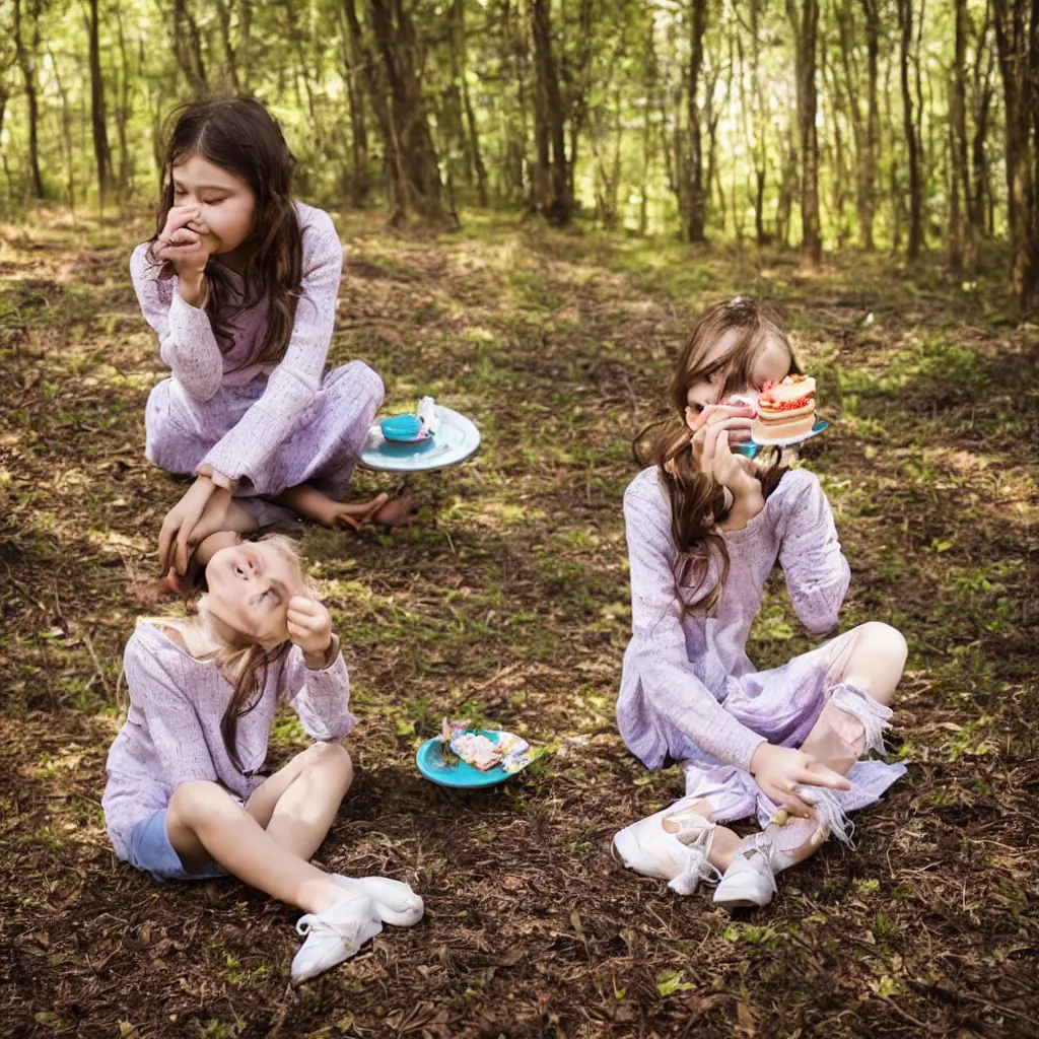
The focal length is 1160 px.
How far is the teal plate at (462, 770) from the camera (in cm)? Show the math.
Edge pixels: (415, 755), (512, 777)
Physical size: about 22.4 cm
Size in the image = sqrt((512 - 415)^2 + (777 - 755)^2) = 99 px
Depth = focal length * physical size / size in the image = 1160 * 22.4 / 99 = 262.5 cm
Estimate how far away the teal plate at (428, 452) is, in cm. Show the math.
Edge pixels: (360, 462), (476, 427)
Physical size: about 40.0 cm
Size in the image = sqrt((476 - 360)^2 + (462 - 427)^2) = 121 px
Depth = focal length * physical size / size in the image = 1160 * 40.0 / 121 = 383.5 cm
